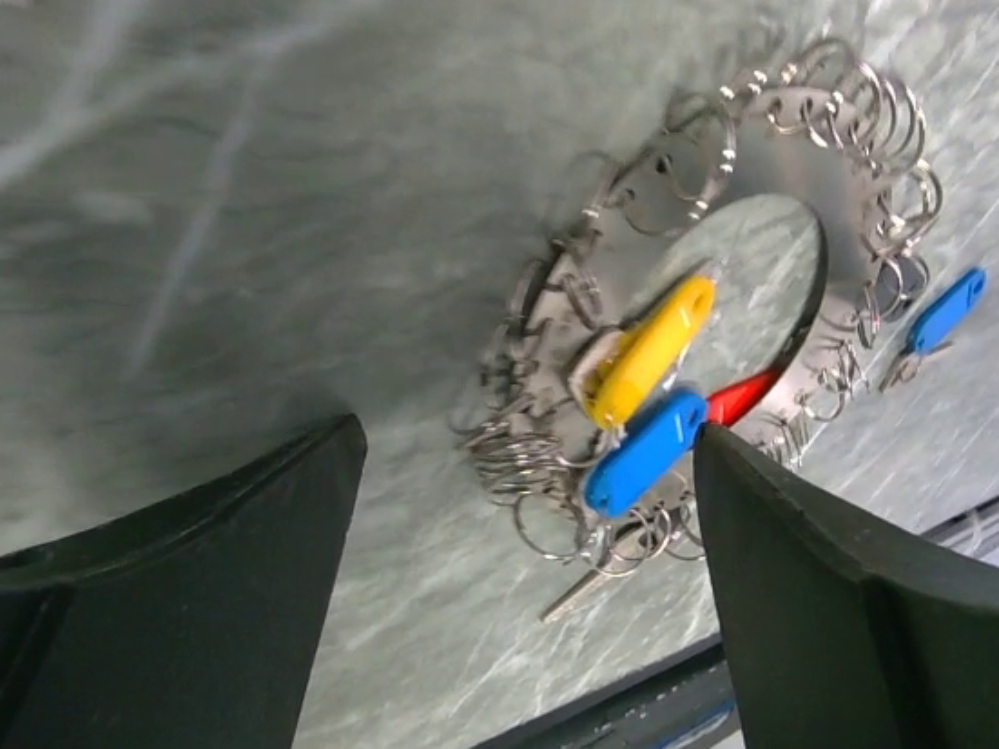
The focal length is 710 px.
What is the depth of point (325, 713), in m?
0.21
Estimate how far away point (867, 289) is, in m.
0.24
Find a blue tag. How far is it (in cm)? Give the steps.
Location: (664, 434)
Opposite edges: (591, 508), (698, 394)
Size in the image = √((698 − 591)² + (508 − 394)²) = 156 px
Physical size ≈ 4.7 cm
Distance from the camera = focal length × physical size ÷ size in the image = 710 × 4.7 ÷ 156 = 21.4 cm
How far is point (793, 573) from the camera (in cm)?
8.7
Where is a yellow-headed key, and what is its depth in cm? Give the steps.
Location: (651, 347)
Opposite edges: (593, 418), (708, 280)
Size in the image = √((708 − 593)² + (418 − 280)²) = 180 px
Physical size ≈ 4.8 cm
Distance from the camera = focal length × physical size ÷ size in the image = 710 × 4.8 ÷ 180 = 18.9 cm
